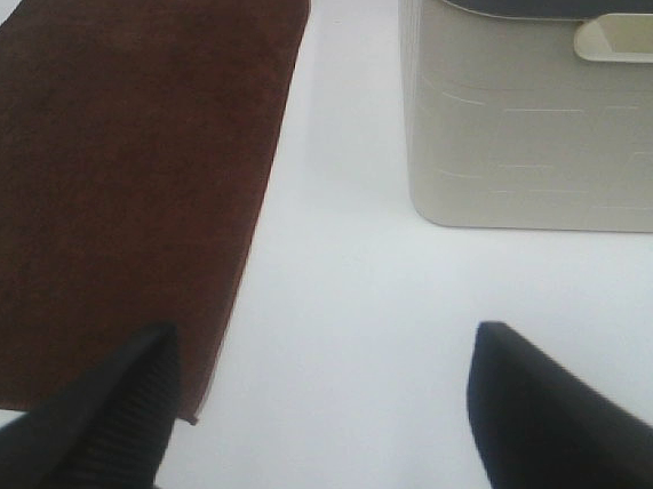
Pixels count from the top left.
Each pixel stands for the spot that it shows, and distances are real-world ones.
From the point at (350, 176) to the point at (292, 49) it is 21.0 cm.
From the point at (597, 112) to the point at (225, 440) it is 29.6 cm.
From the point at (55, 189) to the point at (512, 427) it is 48.0 cm.
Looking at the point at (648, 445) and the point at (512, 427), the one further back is the point at (512, 427).
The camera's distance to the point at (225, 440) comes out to 36.0 cm.
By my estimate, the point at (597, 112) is 33.3 cm from the camera.
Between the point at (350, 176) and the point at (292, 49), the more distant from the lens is the point at (292, 49).
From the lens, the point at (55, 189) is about 49.3 cm away.
